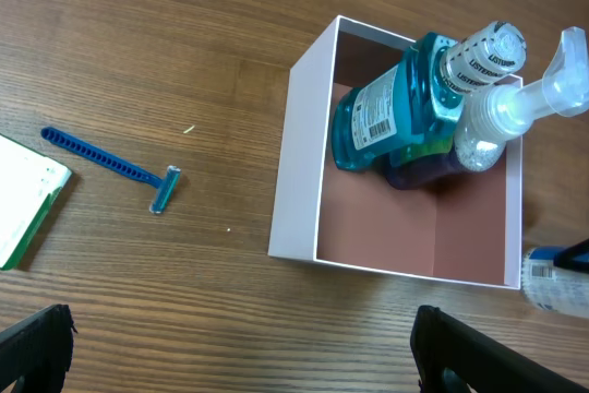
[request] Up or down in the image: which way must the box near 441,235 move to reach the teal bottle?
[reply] up
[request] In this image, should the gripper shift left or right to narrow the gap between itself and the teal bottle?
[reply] right
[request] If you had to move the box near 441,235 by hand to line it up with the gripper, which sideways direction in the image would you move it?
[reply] left
